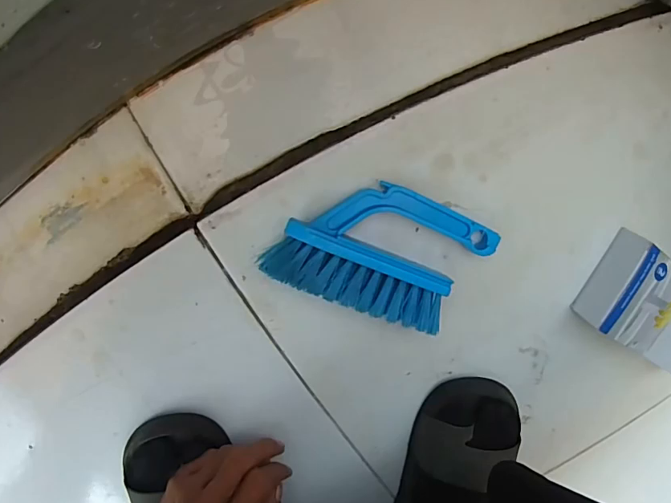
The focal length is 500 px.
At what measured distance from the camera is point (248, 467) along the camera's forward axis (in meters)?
0.314

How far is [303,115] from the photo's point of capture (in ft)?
1.041

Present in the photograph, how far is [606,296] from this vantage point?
1.208 ft

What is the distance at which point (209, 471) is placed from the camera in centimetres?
31.7

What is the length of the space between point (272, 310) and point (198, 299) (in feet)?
0.173

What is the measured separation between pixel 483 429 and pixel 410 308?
0.135 m

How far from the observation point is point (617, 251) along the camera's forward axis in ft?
1.180

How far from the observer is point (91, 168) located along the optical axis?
1.011 ft

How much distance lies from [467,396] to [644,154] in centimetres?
24.4

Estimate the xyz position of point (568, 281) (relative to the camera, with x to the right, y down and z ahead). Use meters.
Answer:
(0.186, 0.021, 0.365)

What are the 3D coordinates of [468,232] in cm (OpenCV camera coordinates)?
(9.0, -1.4, 32.7)

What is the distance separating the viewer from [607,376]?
41.2 cm

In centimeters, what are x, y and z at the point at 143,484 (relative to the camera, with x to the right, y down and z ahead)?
(-16.3, 18.3, 35.1)

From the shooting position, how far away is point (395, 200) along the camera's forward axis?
0.314 m

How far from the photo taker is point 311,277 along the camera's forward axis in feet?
1.010

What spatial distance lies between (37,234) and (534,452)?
48.0cm
